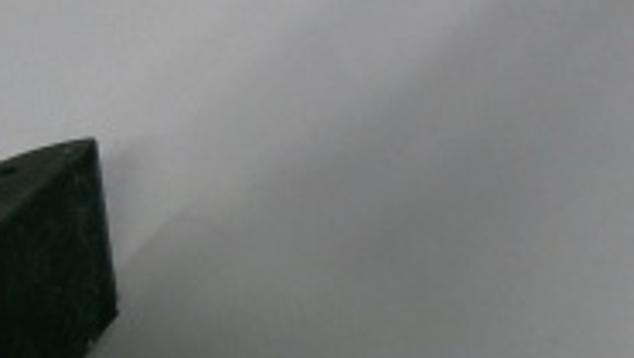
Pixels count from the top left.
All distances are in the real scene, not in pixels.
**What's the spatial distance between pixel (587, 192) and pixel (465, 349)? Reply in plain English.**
Taking depth into account, pixel (587, 192) and pixel (465, 349) are 4 cm apart.

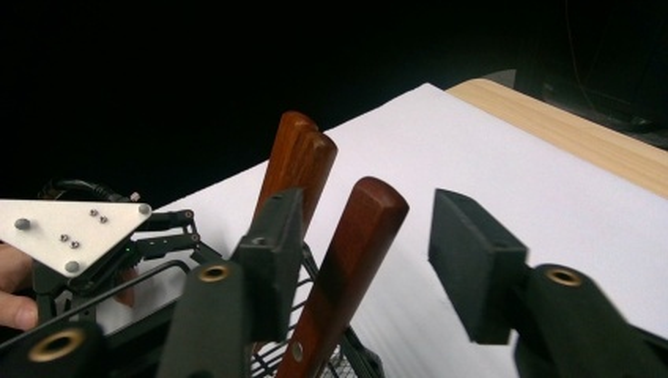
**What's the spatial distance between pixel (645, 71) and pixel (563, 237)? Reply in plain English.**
Taking depth into account, pixel (645, 71) and pixel (563, 237) are 128 cm apart.

